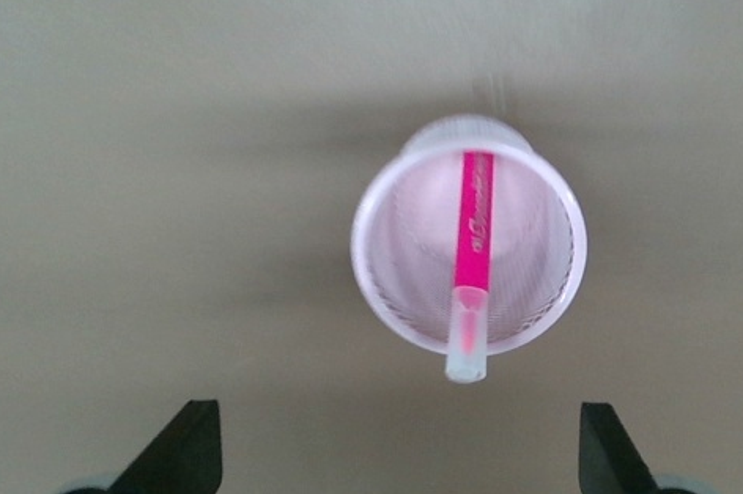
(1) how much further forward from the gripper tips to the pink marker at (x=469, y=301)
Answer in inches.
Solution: 3.3 in.
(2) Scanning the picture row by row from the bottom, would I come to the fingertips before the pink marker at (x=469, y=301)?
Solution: Yes.
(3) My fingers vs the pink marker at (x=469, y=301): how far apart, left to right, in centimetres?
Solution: Right by 2.2 cm.
